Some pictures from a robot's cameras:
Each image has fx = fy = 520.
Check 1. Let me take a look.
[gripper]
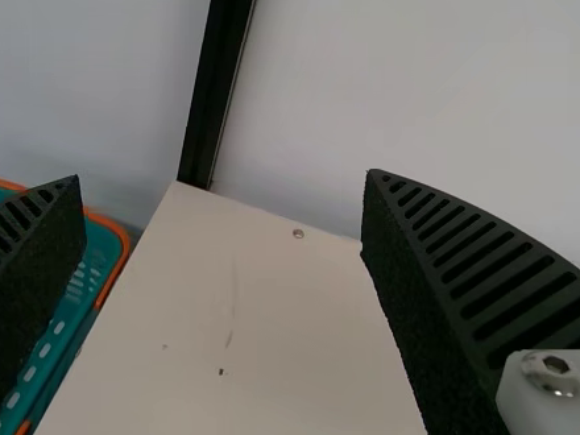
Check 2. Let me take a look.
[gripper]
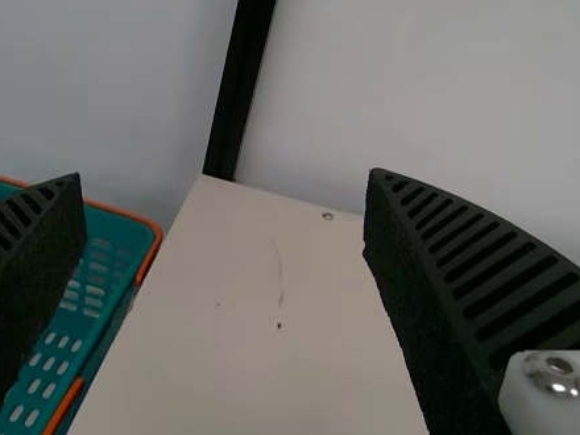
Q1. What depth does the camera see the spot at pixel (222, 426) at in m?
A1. Roughly 0.376 meters.

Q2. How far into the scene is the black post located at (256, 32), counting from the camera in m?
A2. It's 0.549 meters away.

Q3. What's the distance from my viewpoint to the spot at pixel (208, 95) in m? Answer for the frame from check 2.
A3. Estimated at 0.635 meters.

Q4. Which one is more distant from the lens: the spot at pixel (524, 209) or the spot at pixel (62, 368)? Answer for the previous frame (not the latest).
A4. The spot at pixel (524, 209) is further.

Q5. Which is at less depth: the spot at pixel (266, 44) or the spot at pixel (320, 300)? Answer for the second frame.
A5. The spot at pixel (320, 300), I think.

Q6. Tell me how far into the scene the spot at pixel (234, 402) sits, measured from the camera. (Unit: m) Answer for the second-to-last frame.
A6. Depth: 0.476 meters.

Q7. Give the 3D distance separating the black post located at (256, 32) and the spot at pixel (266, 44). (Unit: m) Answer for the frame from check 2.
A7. Close to 0.048 meters.

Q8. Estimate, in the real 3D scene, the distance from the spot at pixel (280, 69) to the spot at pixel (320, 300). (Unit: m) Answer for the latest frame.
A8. Estimated: 0.282 meters.

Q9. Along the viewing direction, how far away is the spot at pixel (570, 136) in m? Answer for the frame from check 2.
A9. Roughly 0.633 meters.

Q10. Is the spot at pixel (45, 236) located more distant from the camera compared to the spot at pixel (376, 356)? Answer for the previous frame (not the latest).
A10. No

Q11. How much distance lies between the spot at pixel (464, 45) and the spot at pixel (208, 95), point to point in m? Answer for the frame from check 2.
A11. About 0.308 meters apart.

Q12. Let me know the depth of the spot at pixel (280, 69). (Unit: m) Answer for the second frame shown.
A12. The camera is 0.612 meters from the spot at pixel (280, 69).

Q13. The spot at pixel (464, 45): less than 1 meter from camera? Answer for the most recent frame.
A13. Yes

